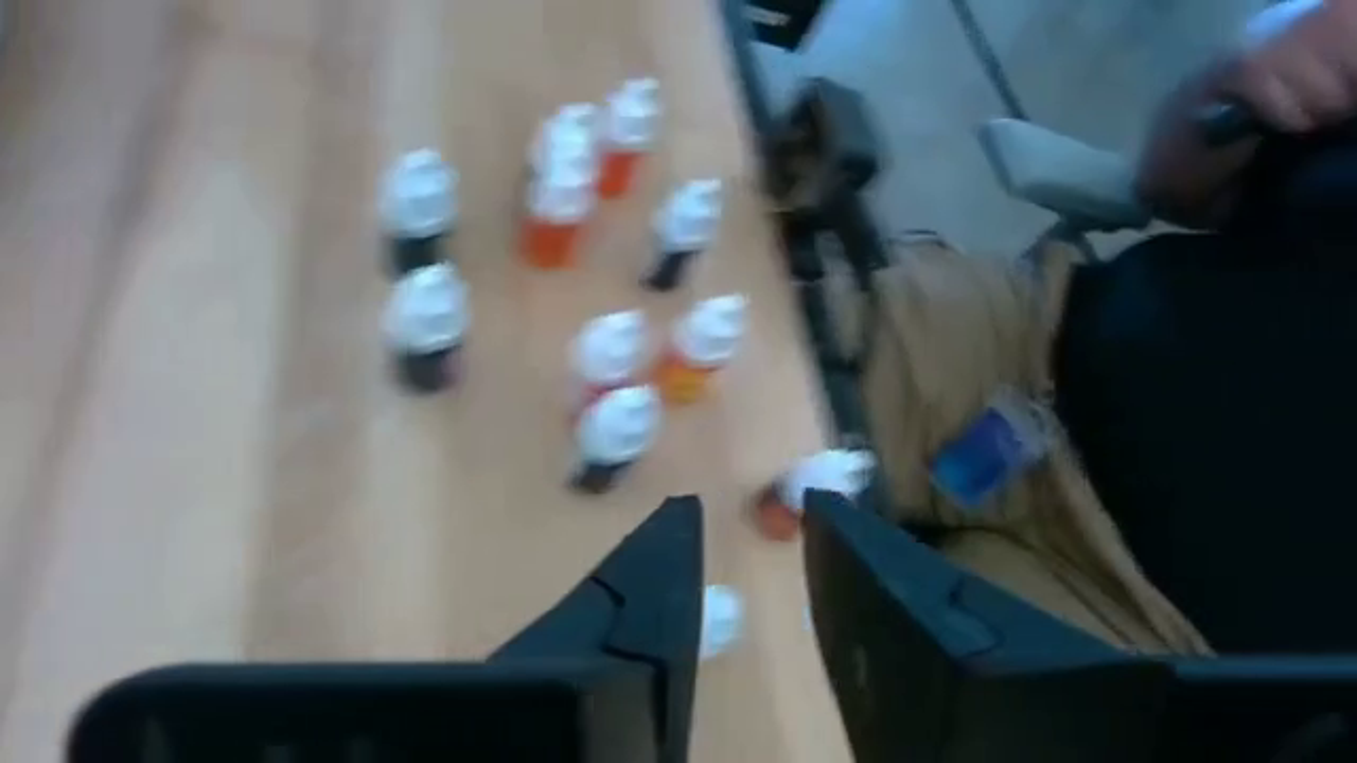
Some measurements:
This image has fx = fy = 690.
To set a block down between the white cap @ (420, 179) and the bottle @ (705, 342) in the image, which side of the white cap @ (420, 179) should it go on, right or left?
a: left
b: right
b
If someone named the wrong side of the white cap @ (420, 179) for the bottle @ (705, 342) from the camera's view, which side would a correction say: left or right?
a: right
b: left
a
